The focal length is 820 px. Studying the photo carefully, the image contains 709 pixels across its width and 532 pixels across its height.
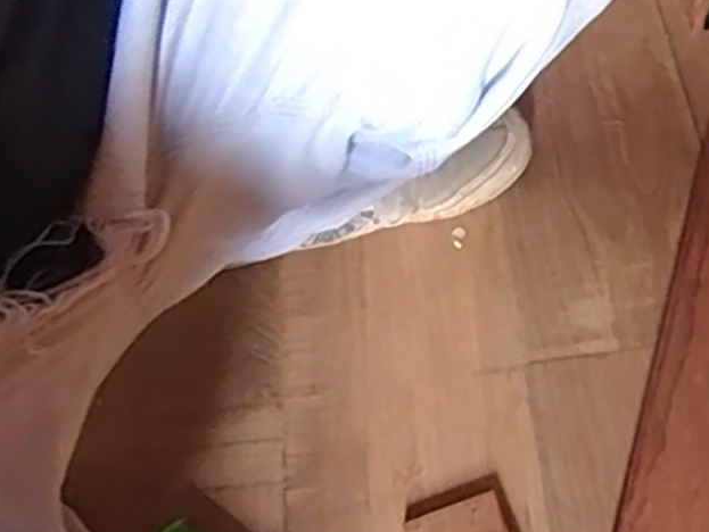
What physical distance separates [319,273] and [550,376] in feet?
0.654

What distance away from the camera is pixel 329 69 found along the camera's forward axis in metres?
0.326

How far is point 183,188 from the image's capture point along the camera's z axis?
388 mm

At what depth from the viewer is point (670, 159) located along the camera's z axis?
0.647 m

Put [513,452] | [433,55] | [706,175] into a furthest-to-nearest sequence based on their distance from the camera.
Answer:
[706,175] > [513,452] > [433,55]

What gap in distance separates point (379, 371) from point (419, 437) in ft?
0.194

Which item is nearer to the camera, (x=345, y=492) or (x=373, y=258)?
(x=345, y=492)

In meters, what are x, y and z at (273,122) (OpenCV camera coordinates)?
(-0.032, -0.060, 0.354)

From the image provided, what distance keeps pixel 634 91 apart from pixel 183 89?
467mm

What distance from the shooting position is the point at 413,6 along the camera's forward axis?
0.978 feet

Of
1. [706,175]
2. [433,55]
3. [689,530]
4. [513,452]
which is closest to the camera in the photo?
[433,55]

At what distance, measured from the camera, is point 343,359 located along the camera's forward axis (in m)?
0.623

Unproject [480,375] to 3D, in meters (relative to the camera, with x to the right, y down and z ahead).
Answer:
(0.093, 0.080, 0.594)

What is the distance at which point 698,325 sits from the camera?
1.874 ft

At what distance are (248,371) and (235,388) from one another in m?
0.015

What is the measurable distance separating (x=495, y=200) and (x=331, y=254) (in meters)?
0.138

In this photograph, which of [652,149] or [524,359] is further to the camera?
[652,149]

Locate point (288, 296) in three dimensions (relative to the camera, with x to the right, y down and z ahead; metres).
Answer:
(-0.048, 0.023, 0.657)

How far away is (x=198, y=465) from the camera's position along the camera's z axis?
0.604 metres

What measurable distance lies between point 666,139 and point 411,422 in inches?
12.57

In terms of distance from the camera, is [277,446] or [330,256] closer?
[277,446]

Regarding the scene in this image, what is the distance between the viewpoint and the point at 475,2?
291 millimetres

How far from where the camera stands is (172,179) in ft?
1.249
